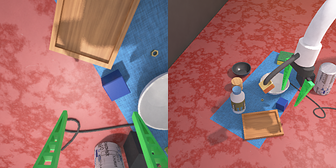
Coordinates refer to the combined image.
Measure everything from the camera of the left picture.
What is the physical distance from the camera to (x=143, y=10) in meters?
0.161

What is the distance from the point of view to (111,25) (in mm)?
169

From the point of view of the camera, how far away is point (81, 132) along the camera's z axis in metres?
0.266

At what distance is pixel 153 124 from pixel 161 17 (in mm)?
178

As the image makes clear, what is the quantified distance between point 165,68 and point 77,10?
0.561 ft

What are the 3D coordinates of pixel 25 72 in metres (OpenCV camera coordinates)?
(-0.103, -0.020, 0.214)

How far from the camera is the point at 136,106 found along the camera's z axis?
232mm

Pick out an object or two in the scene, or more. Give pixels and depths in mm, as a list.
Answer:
- nut (153, 51): 179 mm
- cube (114, 85): 177 mm
- tray (91, 29): 173 mm

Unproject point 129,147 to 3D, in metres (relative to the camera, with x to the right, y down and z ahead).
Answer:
(0.102, 0.143, 0.256)

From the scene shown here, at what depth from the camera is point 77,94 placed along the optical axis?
0.747ft

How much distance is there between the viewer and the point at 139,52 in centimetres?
18.6

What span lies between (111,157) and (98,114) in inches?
3.66

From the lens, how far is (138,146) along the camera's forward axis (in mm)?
229

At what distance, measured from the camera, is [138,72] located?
0.658 ft
